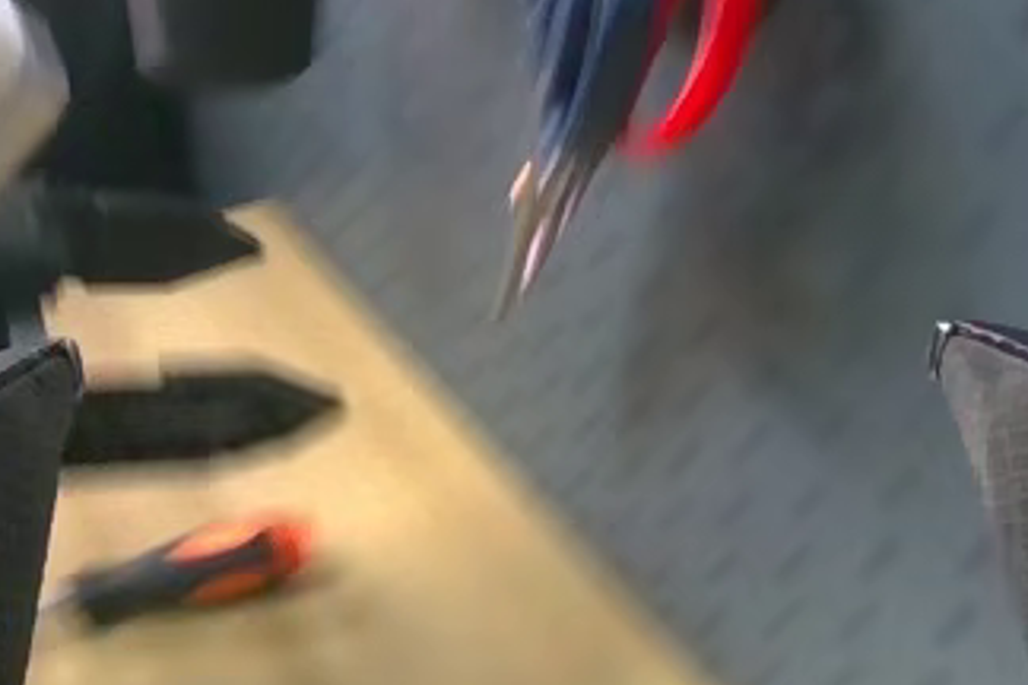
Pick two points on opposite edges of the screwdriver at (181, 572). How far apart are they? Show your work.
True span ≈ 9.0 cm
Endpoints: (55, 604), (308, 541)
Span in pixels = √((308 - 55)² + (604 - 541)²) = 261 px
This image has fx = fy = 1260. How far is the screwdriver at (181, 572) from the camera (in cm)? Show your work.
Depth = focal length · true span / span in pixels = 1260 · 9.0 / 261 = 43.4 cm
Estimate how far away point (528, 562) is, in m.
0.452
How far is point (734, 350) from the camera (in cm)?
33.8
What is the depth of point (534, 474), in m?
0.468
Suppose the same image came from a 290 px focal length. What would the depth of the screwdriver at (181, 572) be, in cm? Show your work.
Depth = focal length · true span / span in pixels = 290 · 9.0 / 261 = 10.0 cm
